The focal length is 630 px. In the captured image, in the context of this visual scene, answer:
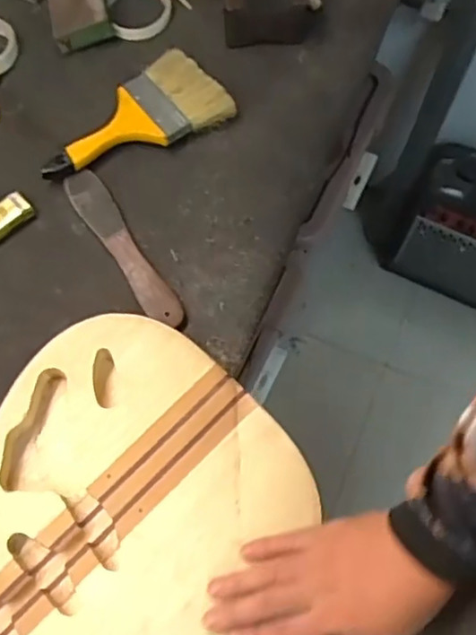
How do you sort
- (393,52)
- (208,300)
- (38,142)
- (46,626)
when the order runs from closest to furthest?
(46,626)
(208,300)
(38,142)
(393,52)

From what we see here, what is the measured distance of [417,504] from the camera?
45.7 cm

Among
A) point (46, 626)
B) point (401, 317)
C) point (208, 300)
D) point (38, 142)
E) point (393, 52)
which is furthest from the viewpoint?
point (401, 317)

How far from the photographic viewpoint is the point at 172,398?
59.5 cm

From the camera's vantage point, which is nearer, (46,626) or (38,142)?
(46,626)

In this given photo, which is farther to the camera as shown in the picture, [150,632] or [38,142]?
[38,142]

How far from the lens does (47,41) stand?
77.5 cm

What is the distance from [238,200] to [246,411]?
0.25 meters

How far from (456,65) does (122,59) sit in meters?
0.72

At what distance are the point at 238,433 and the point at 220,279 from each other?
6.83 inches

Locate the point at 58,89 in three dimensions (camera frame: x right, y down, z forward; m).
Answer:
(-0.214, -0.271, 0.750)

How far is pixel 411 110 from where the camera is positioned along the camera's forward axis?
4.258 feet

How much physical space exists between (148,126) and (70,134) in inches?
3.63

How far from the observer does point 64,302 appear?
660mm

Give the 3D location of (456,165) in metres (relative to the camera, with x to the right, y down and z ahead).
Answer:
(0.434, -0.301, 1.295)

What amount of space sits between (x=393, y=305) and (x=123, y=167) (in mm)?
890

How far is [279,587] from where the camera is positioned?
1.671 ft

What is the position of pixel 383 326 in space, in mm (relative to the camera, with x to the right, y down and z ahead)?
(330, 23, 1453)

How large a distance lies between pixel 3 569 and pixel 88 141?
45.4 cm

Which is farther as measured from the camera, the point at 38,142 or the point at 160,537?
the point at 38,142

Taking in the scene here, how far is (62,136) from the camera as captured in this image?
72.2 centimetres

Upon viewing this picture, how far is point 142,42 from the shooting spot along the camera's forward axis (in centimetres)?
78.0

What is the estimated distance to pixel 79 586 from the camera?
528mm
